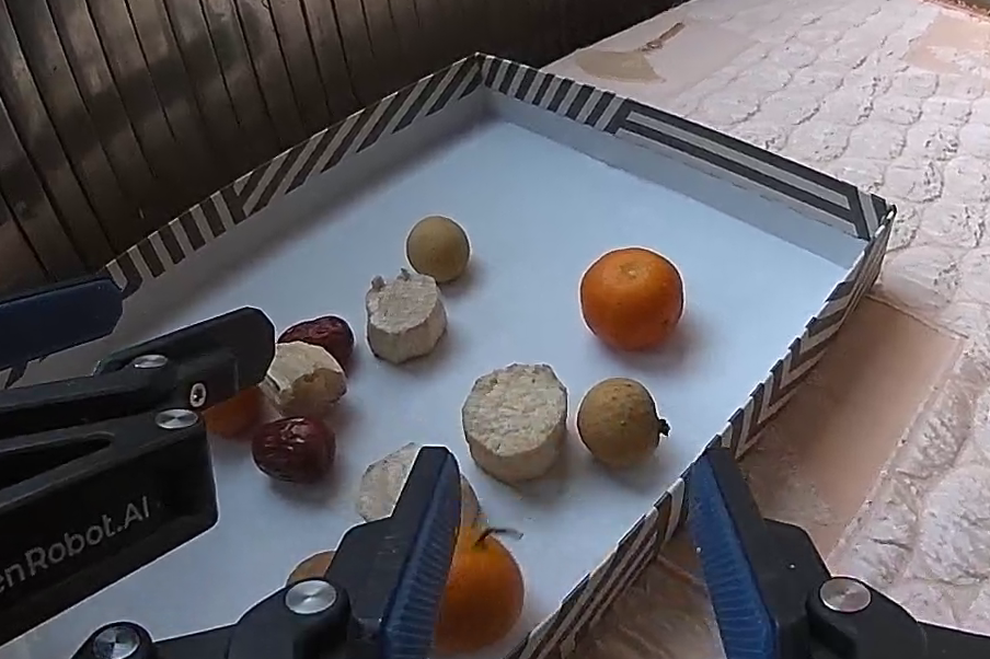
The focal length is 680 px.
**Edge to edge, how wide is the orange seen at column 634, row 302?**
Maybe 3.3 centimeters.

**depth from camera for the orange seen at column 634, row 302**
Approximately 21.2 centimeters.

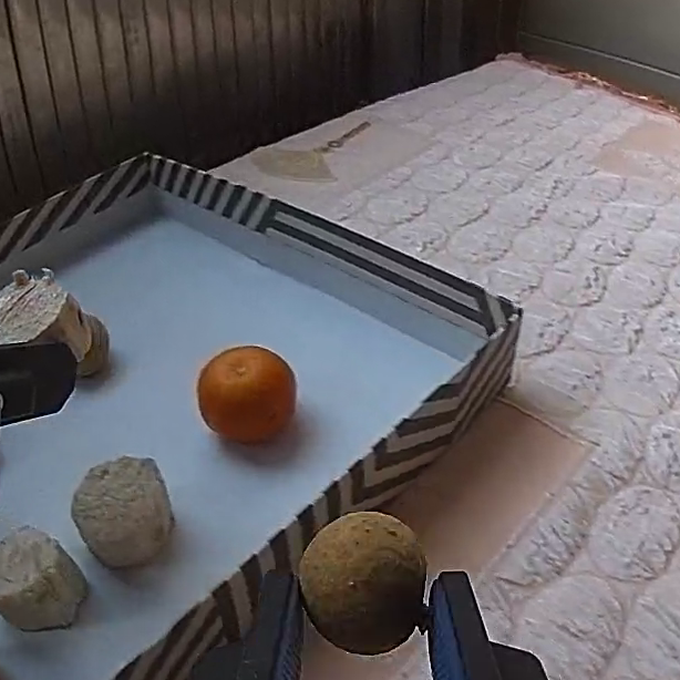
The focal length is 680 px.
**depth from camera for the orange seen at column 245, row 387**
Approximately 22.1 centimeters.

